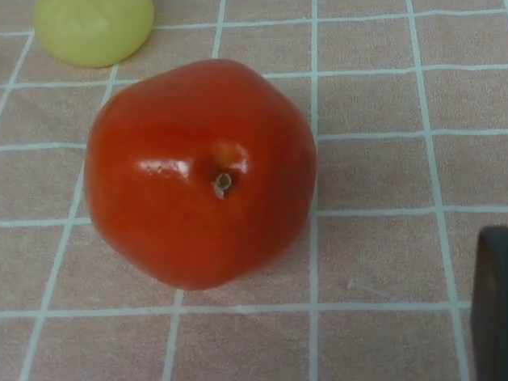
* **the red fruit located at x=201, y=174 width estimate:** 7.7 cm
* **dist the yellow bun located at x=94, y=14 to the red fruit located at x=201, y=174:** 14.9 cm
* **the red fruit located at x=201, y=174 depth estimate:** 21.7 cm
